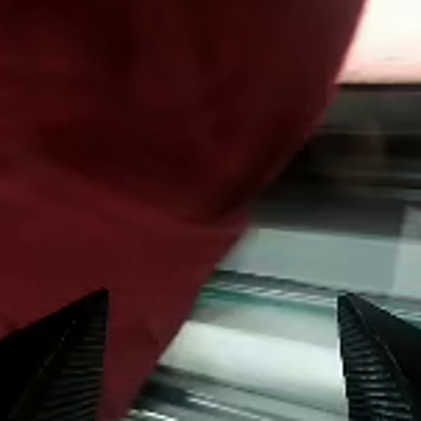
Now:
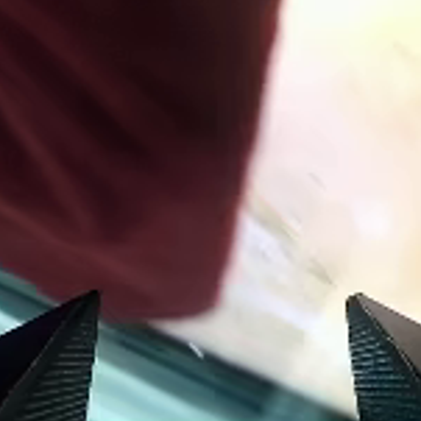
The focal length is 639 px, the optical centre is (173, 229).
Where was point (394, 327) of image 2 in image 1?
on the gripper
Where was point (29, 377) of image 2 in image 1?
on the gripper
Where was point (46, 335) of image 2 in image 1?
on the gripper
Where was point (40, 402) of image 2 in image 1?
on the gripper
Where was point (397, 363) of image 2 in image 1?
on the gripper
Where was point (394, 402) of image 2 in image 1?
on the gripper
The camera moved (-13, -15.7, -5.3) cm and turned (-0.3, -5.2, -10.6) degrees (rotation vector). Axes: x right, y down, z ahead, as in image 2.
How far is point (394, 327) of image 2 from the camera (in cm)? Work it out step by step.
Same point in image 1: it moves with the camera, so can't triangulate
Estimated depth: about 15.2 cm
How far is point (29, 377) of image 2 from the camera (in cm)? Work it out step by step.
Same point in image 1: it moves with the camera, so can't triangulate
Estimated depth: about 13.4 cm
